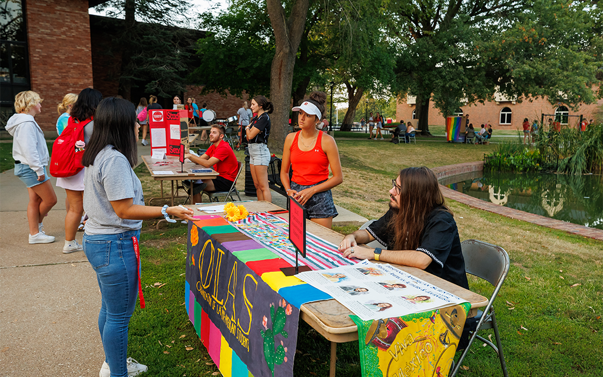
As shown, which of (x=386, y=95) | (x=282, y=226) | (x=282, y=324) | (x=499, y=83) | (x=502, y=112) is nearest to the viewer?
(x=282, y=324)

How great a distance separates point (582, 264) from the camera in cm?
549

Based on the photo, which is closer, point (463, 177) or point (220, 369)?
point (220, 369)

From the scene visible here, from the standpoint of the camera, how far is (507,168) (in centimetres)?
1662

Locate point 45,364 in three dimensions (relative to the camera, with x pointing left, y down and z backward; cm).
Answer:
(176, 121, -301)

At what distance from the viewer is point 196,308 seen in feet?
10.9

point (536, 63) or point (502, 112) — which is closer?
point (536, 63)

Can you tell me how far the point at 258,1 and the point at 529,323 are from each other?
19125mm

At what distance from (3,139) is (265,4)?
1203 centimetres

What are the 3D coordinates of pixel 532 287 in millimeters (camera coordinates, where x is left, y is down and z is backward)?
(-2444, 1045, -4625)

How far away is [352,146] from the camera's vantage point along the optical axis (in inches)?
766

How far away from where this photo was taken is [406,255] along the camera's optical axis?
8.12 feet

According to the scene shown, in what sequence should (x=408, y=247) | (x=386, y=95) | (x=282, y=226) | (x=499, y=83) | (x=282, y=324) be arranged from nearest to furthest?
1. (x=282, y=324)
2. (x=408, y=247)
3. (x=282, y=226)
4. (x=499, y=83)
5. (x=386, y=95)

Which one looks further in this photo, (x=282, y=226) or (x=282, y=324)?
(x=282, y=226)

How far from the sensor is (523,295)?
4.40 metres

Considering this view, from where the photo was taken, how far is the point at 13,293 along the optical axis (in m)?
4.09

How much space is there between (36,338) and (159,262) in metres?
1.75

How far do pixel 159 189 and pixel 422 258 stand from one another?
24.5ft

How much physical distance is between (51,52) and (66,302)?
17.0 meters

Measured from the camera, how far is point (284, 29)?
13.7 metres

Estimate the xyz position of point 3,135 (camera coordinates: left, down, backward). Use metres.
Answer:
(11.80, -2.09, -17.30)

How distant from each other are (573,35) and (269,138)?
2045 cm

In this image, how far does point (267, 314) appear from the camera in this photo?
2168 millimetres
